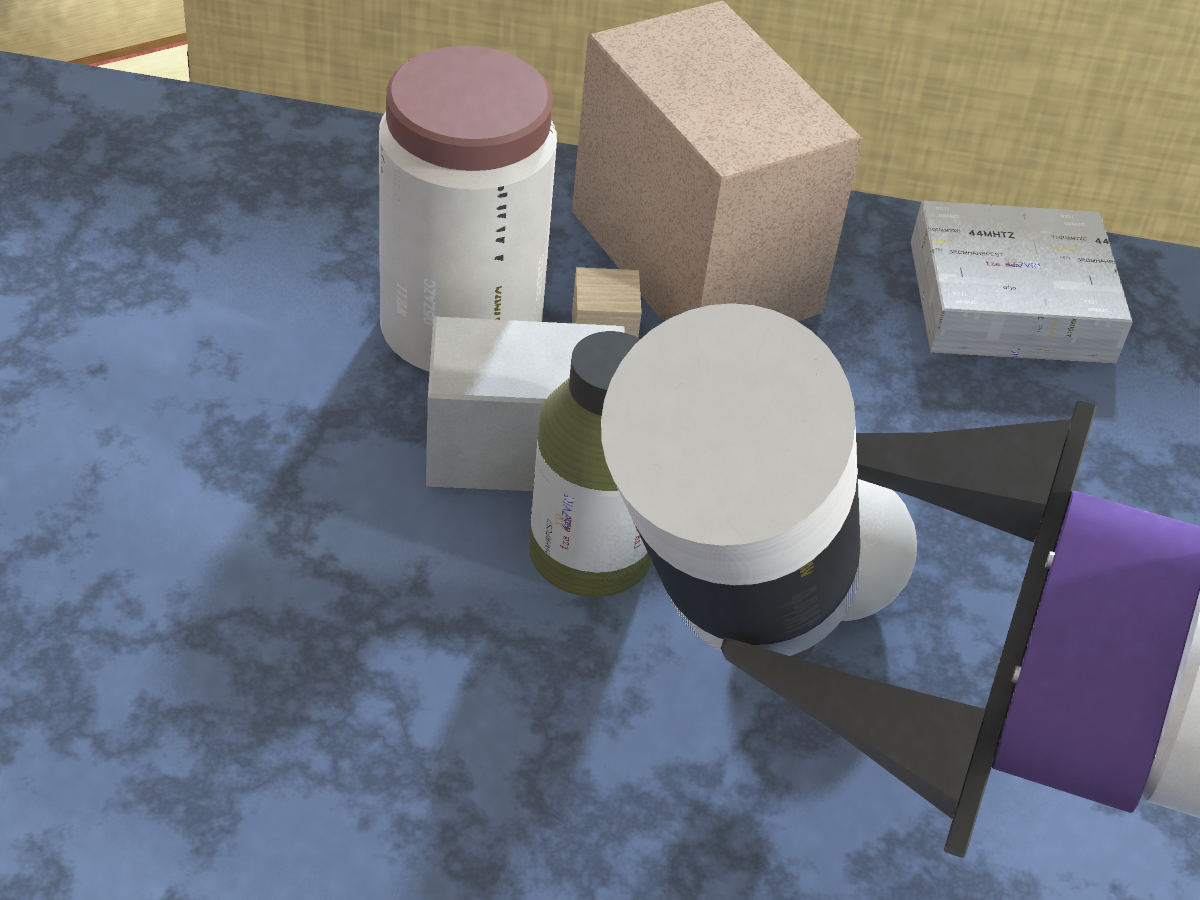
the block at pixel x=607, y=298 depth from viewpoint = 78.0 centimetres
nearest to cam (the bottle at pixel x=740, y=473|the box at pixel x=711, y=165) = the bottle
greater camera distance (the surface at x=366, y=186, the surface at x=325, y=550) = the surface at x=366, y=186
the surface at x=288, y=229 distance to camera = 83.5 centimetres
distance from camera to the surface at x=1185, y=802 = 49.8 centimetres
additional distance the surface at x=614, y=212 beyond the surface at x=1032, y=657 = 31.5 centimetres
